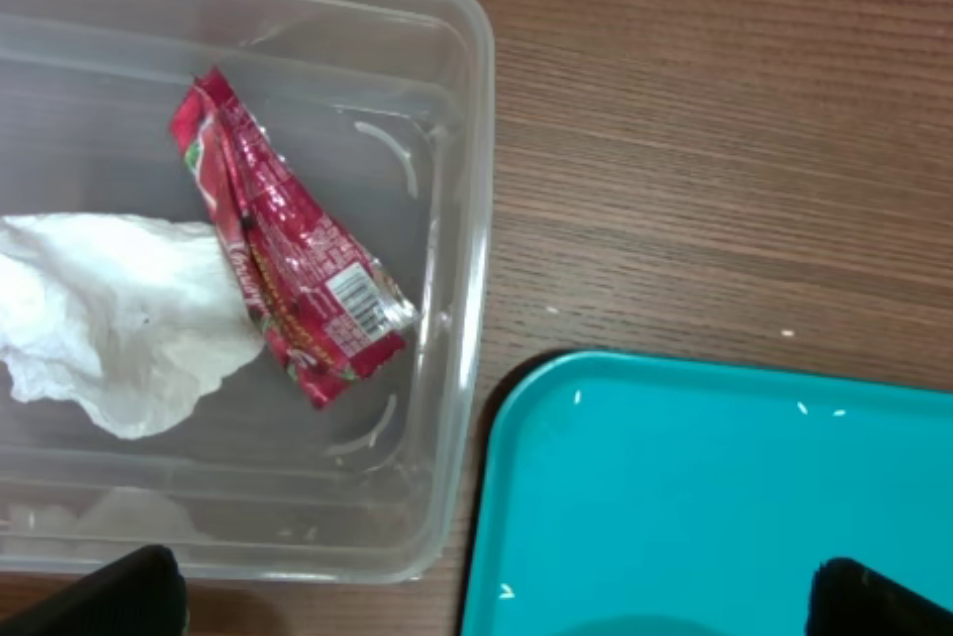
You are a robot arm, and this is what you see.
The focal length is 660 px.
- If the gripper were to line up with the red-and-white crinkled wrapper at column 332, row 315, would it shift left or right?
- Left.
- Does the TCP fall short of the red-and-white crinkled wrapper after 300mm along its heading? True or false?
- False.
